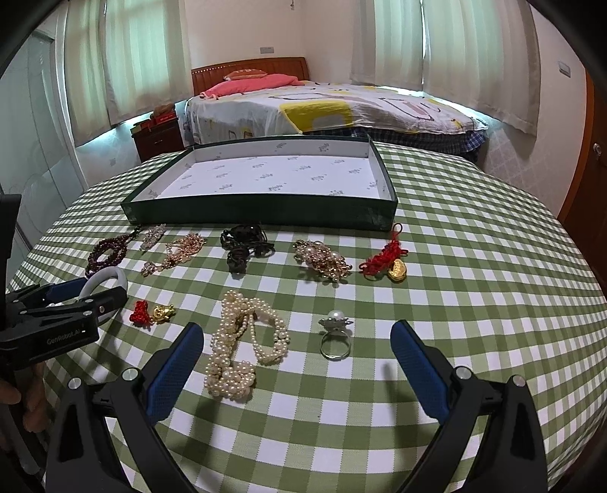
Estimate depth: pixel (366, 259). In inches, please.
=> 7.4 inches.
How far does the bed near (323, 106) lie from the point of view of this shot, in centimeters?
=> 52.4 centimeters.
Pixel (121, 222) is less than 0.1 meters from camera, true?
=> No.
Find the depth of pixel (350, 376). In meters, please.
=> 0.121 meters.
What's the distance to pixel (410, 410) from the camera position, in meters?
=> 0.100 meters.
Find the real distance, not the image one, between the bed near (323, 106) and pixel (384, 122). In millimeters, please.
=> 251 millimeters.
